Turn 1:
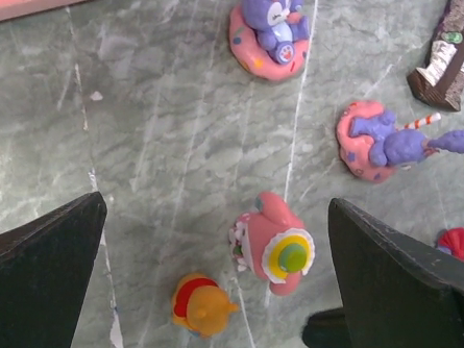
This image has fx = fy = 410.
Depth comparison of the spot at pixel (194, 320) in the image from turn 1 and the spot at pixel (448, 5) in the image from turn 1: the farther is the spot at pixel (448, 5) in the image from turn 1.
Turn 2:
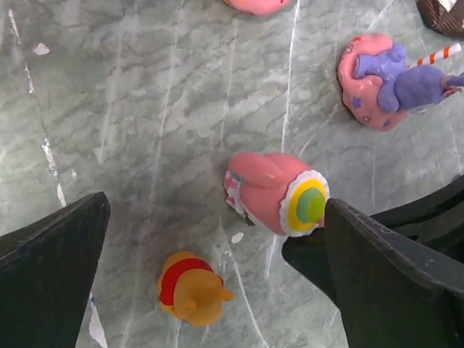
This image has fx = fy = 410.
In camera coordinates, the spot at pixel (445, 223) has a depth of 5.5 inches.
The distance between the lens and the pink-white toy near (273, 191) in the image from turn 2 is 7.4 inches.
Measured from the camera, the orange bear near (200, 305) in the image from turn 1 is 8.5 inches away.
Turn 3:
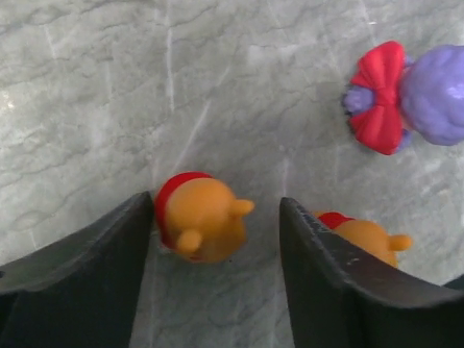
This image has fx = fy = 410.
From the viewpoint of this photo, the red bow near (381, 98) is 6.2 inches away.
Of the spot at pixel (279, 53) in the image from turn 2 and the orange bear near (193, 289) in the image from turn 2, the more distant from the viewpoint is the spot at pixel (279, 53) in the image from turn 2.
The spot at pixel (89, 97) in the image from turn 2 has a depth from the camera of 7.9 inches.
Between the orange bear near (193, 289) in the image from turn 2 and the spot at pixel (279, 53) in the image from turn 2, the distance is 5.9 inches.
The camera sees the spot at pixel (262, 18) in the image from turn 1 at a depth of 9.7 inches.
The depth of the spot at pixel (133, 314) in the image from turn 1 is 9.5 inches.
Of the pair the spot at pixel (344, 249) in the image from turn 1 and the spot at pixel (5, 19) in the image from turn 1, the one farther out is the spot at pixel (5, 19) in the image from turn 1.
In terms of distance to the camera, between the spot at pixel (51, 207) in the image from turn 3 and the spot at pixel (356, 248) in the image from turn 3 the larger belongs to the spot at pixel (51, 207) in the image from turn 3.
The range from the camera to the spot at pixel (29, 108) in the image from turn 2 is 7.5 inches.
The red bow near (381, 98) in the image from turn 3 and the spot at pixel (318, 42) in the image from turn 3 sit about 1.4 inches from each other.
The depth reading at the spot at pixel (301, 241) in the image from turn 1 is 8.9 inches.
